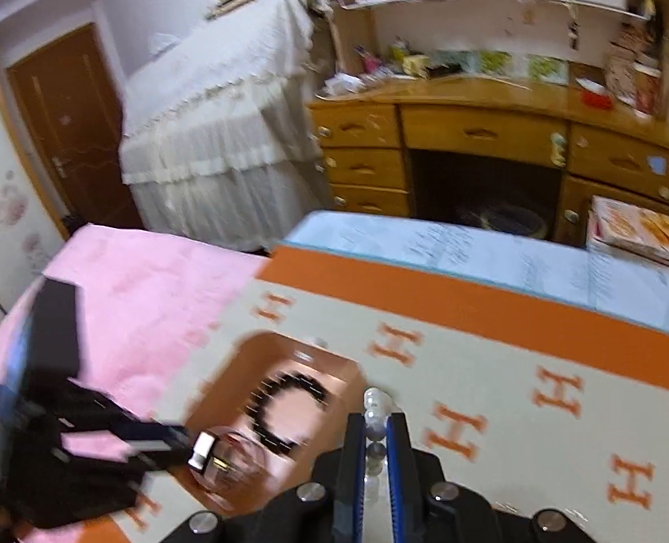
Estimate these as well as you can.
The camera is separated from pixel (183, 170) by 157.1 cm.
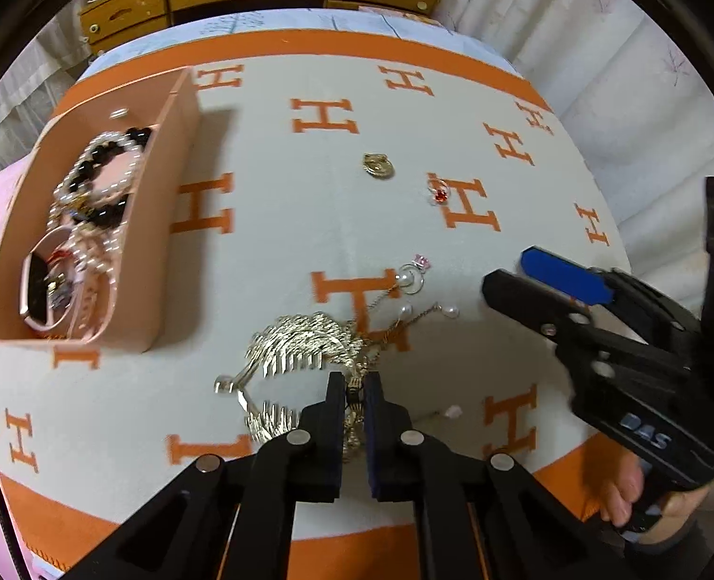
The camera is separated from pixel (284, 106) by 18.4 cm.
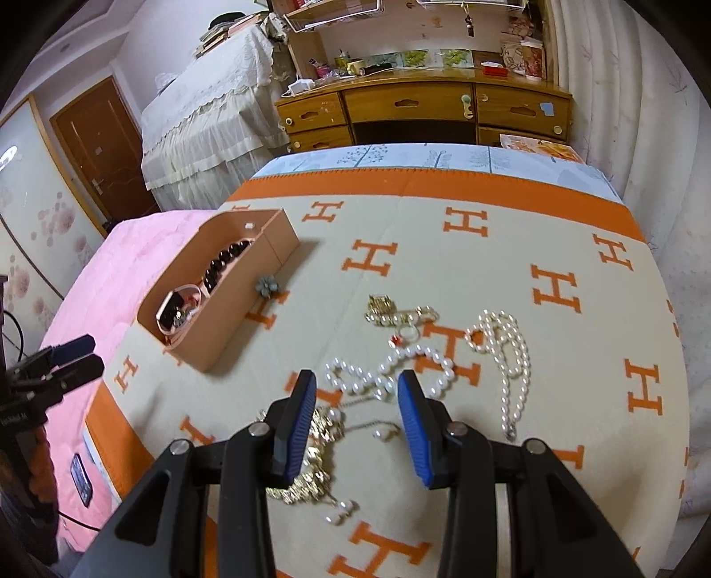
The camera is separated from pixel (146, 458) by 17.4 cm.
